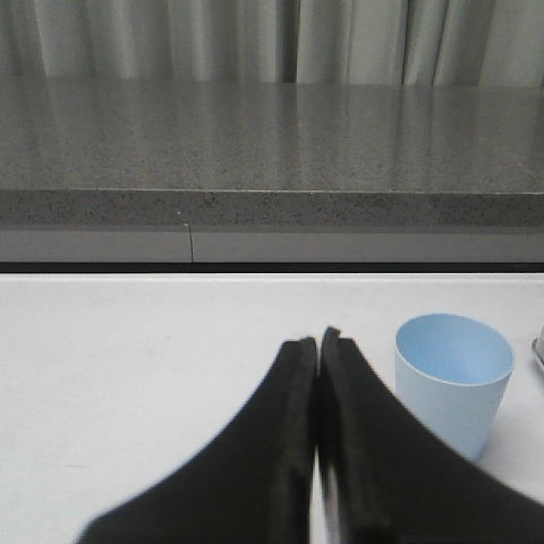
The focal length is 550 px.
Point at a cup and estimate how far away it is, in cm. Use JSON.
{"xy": [453, 367], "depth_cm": 40.1}
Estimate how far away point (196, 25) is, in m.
1.080
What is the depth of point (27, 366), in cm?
45.7
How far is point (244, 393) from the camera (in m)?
0.434
